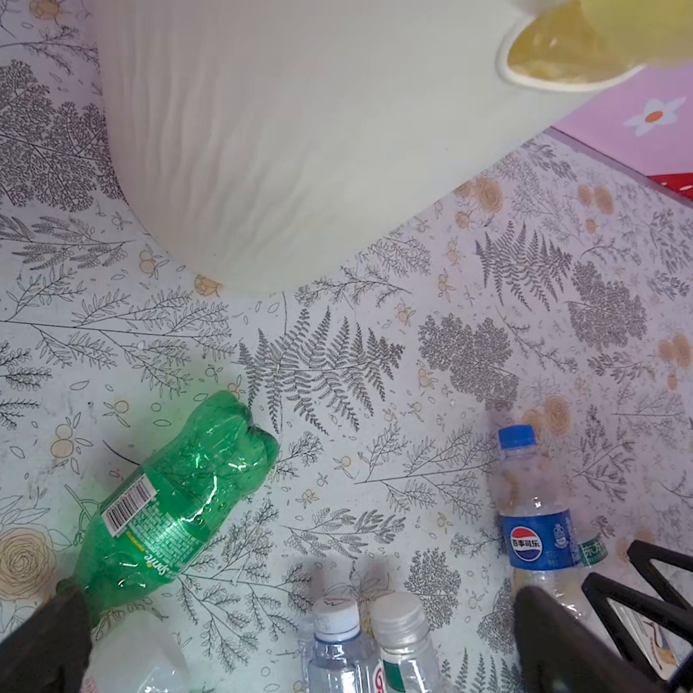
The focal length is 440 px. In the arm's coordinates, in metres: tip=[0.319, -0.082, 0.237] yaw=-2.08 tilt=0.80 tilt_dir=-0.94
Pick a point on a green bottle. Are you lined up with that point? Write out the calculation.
Green bottle: at (156, 521)
Where the gripper would land if lowered vertically: (183, 531)
Gap right in the image ≈ -0.014 m
Gap up in the image ≈ 0.005 m
Image right, in the arm's axes = (cos(yaw), sin(yaw)) = (cos(-2.08), sin(-2.08)) = (-0.487, -0.873)
Image up, in the arm's axes = (-sin(yaw), cos(yaw)) = (0.873, -0.487)
Move = gap right · image right + gap up · image up = -0.014 · (-0.487, -0.873) + 0.005 · (0.873, -0.487) = (0.011, 0.010) m
Target = tip + move = (0.319, -0.082) + (0.011, 0.010) = (0.330, -0.072) m
Distance to move = √(0.011² + 0.010²) = 0.015 m
Lined up (within 0.02 m)? 0.015 < 0.02, so yes
